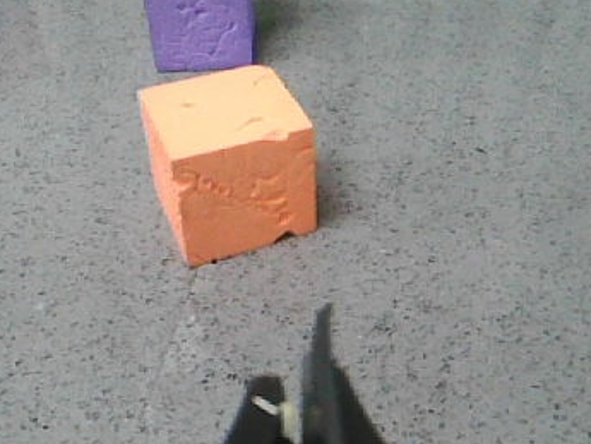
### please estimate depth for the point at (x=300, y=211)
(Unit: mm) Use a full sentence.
The point at (x=300, y=211) sits 379 mm from the camera.

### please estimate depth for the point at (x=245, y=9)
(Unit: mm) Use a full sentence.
The point at (x=245, y=9) sits 479 mm from the camera.

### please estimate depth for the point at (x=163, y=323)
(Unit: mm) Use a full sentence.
The point at (x=163, y=323) sits 350 mm from the camera.

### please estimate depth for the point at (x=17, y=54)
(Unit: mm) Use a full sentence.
The point at (x=17, y=54) sits 530 mm from the camera.

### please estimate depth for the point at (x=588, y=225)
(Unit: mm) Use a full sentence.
The point at (x=588, y=225) sits 386 mm from the camera.

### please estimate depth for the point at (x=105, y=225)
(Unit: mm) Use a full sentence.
The point at (x=105, y=225) sits 399 mm from the camera.

